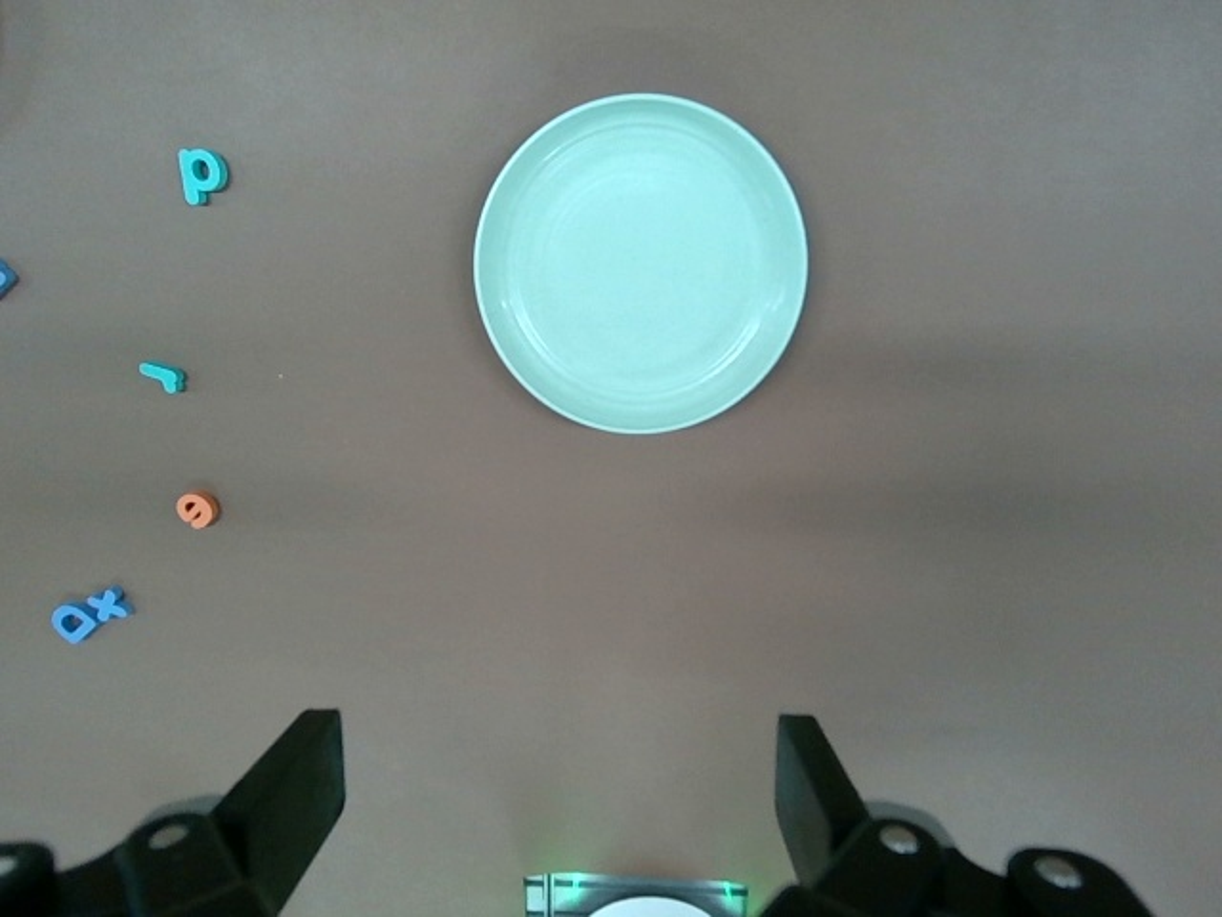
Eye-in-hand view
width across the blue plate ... 19.8 cm
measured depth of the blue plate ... 45.4 cm
